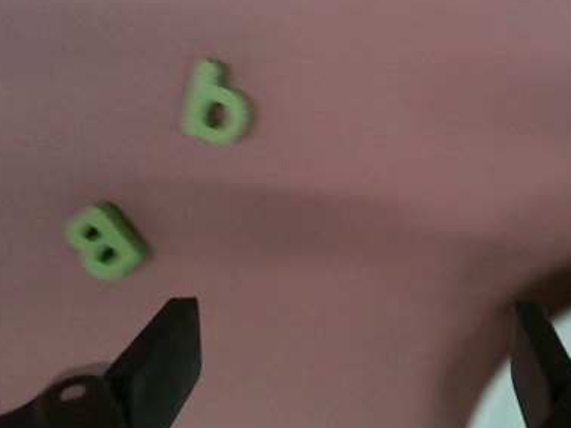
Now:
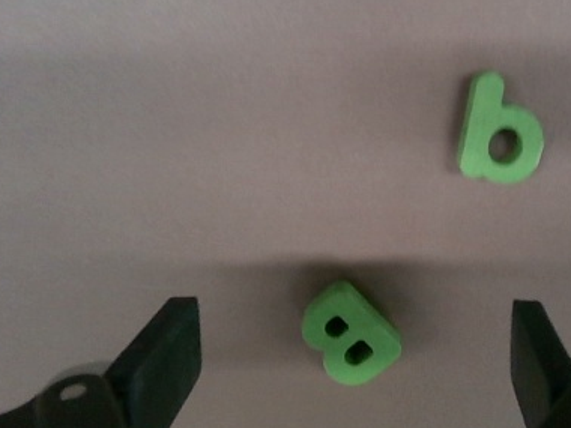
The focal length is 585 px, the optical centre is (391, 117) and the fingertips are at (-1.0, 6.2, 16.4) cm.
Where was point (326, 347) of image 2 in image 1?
[83, 248]
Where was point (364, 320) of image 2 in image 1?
[114, 232]
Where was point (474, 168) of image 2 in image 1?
[193, 130]
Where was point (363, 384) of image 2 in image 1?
[117, 280]
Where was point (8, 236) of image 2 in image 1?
out of view
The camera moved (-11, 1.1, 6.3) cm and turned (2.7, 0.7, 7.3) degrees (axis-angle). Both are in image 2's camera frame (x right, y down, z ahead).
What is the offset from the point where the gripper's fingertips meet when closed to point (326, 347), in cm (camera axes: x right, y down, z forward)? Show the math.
Match in image 1: (83, 248)
Lens distortion: small
Without the rotation = (83, 248) rotated by (-2.7, -0.7, -7.3) degrees = (91, 318)
Parallax in x = 91 - 326 = -235 px
Pixels from centre = 91 - 391 = -300 px
Depth = (focal length * move right - pixels from centre * move ahead) / parallax = (585 * (-11) - (-300) * 6.3) / (-235) = (-6435 - (-1890)) / (-235) = -4545 / (-235) = 19.3 cm
Right of the camera = (x - centre x) * depth / focal length = (326 - 391) * 19.3 / 585 = -2.1 cm
Down from the camera = (y - centre y) * depth / focal length = (347 - 117) * 19.3 / 585 = 7.6 cm
From the fingertips = (right, down, depth) - fingertips = (-2.1, 7.6, 19.3) - (-1.0, 6.2, 16.4) = (-1.1, 1.4, 2.9) cm
Between the fingers? no
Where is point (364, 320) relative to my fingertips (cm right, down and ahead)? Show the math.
Match in image 1: (114, 232)
Lens distortion: small
Without the rotation = (114, 232) rotated by (-2.7, -0.7, -7.3) degrees = (121, 297)
Parallax in x = 121 - 364 = -243 px
Pixels from centre = 121 - 391 = -270 px
Depth = (focal length * move right - pixels from centre * move ahead) / parallax = (585 * (-11) - (-270) * 6.3) / (-243) = (-6435 - (-1701)) / (-243) = -4734 / (-243) = 19.5 cm
Right of the camera = (x - centre x) * depth / focal length = (364 - 391) * 19.5 / 585 = -0.9 cm
Down from the camera = (y - centre y) * depth / focal length = (320 - 117) * 19.5 / 585 = 6.8 cm
From the fingertips = (right, down, depth) - fingertips = (-0.9, 6.8, 19.5) - (-1.0, 6.2, 16.4) = (0.1, 0.6, 3.1) cm
Between the fingers? no
